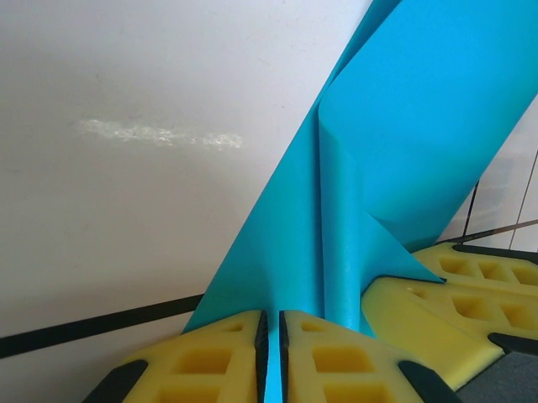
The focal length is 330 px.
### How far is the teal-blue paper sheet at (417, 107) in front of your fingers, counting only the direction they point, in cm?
Something like 4.6 cm.

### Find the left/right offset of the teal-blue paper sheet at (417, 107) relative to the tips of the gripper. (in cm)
4.9 cm to the right, roughly.

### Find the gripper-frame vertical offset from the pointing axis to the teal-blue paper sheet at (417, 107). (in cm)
Target offset 5.2 cm up.

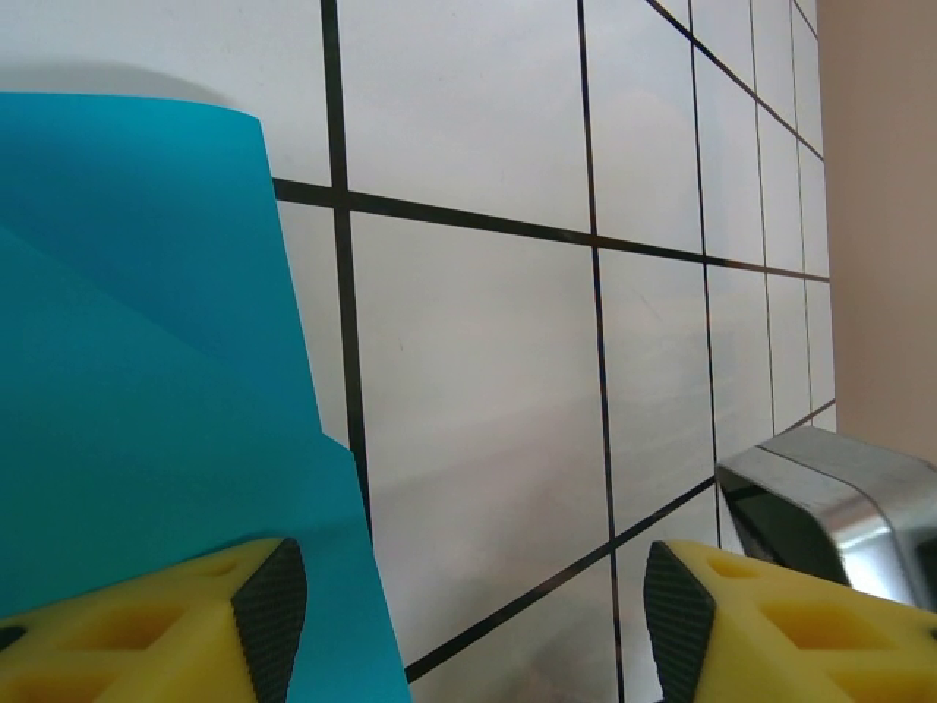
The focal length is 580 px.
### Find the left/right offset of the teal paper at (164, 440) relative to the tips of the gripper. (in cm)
4.7 cm to the left, roughly.

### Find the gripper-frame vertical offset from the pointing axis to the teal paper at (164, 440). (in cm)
Target offset 2.3 cm up.

